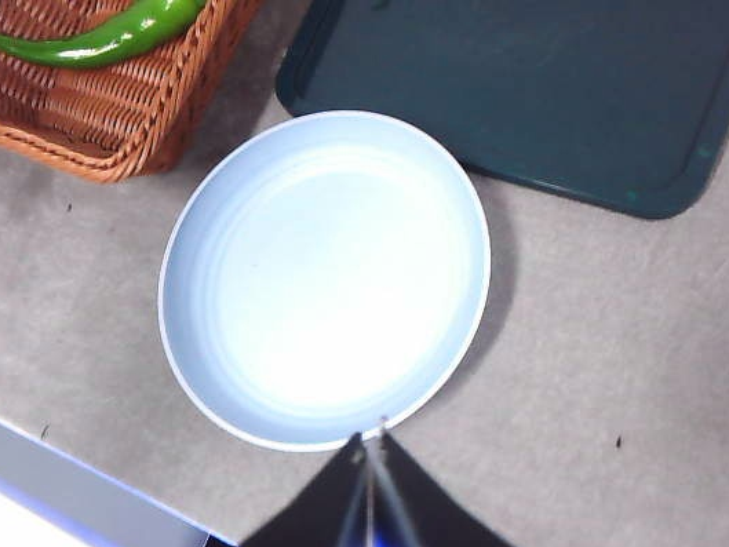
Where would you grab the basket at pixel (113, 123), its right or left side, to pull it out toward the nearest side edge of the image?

left

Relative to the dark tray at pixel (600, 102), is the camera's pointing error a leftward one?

yes

